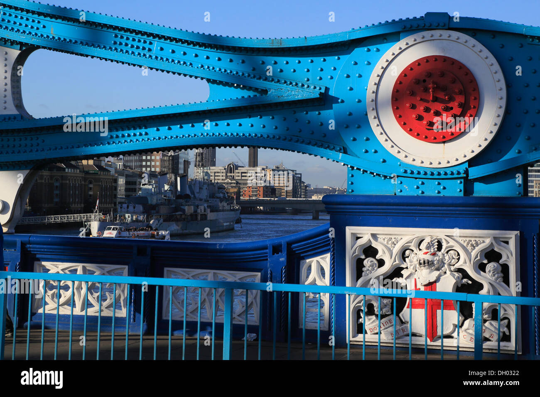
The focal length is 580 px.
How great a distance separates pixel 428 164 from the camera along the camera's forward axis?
226 inches

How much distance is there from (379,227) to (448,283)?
2.69 feet

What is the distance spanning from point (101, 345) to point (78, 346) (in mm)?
214

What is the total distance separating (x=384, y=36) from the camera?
5.88 m

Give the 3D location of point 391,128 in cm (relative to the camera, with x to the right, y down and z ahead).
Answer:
(123, -72, 585)

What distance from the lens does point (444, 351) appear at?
5355 millimetres

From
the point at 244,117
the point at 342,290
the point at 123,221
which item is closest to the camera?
the point at 342,290

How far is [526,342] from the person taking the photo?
5.28 meters

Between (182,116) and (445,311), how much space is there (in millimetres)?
3431

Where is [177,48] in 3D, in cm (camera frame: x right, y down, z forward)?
(-103, -167, 639)

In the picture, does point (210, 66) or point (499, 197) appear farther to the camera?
point (210, 66)

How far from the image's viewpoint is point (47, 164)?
268 inches

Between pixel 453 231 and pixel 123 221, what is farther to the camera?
pixel 123 221

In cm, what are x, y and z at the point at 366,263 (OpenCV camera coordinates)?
(94, 63, 560)

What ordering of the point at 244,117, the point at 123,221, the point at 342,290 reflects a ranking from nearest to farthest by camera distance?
the point at 342,290 < the point at 244,117 < the point at 123,221

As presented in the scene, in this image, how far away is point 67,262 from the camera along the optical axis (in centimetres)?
667

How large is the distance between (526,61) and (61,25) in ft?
16.9

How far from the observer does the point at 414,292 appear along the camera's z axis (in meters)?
3.86

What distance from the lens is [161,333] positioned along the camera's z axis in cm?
630

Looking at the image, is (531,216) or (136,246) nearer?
(531,216)

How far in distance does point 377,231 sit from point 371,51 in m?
1.86

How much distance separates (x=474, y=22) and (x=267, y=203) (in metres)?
72.3

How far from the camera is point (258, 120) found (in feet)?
20.5
